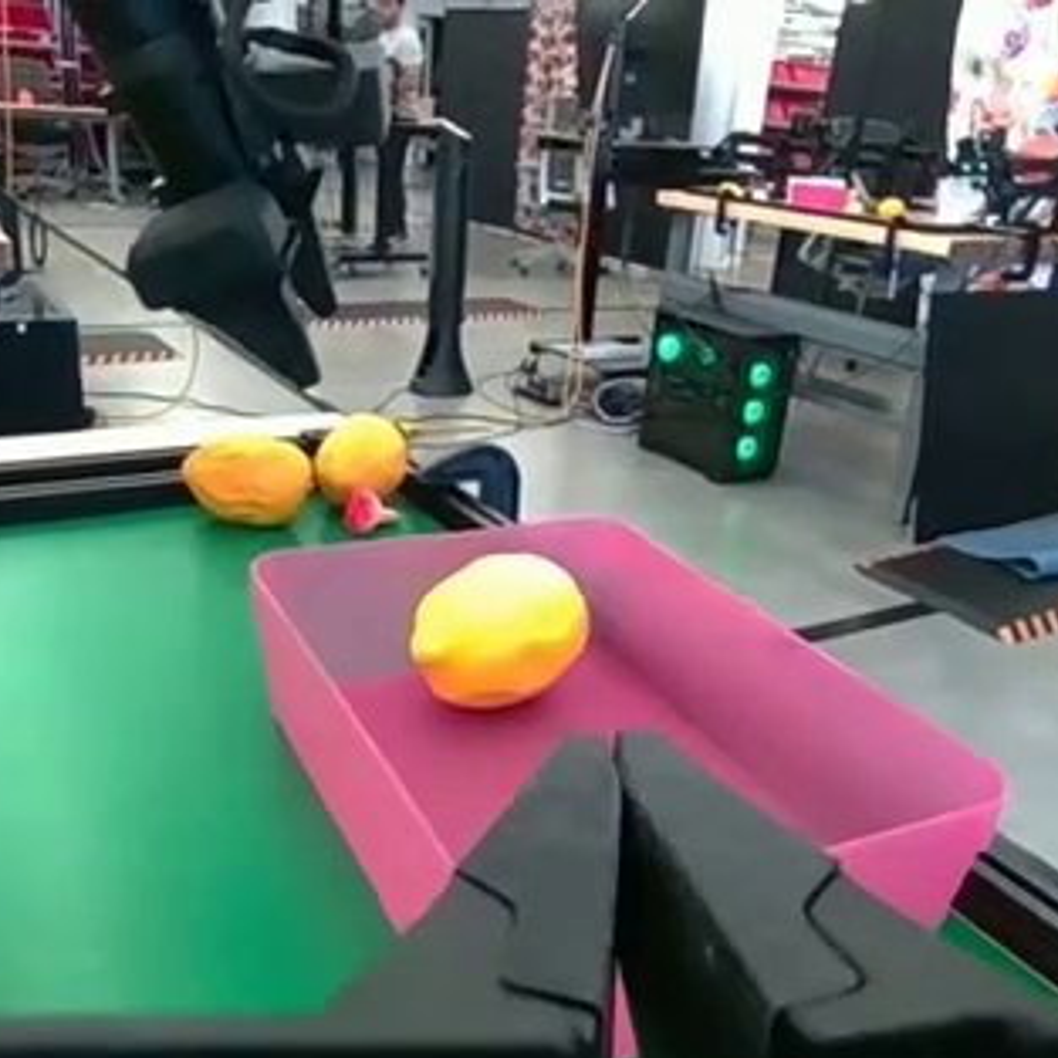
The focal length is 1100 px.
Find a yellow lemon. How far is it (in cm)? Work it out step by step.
Position in the image: (505, 620)
Edge pixels: (423, 677), (577, 585)
Apparent span = sqrt((577 - 423)^2 + (677 - 585)^2) = 179 px
Actual span: about 7.9 cm
Distance from the camera = focal length * actual span / apparent span = 1100 * 7.9 / 179 = 48.5 cm
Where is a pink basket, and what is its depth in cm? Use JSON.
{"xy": [694, 670], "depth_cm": 48.1}
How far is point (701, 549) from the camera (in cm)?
306.1
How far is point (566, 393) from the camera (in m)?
4.196
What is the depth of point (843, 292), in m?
3.686
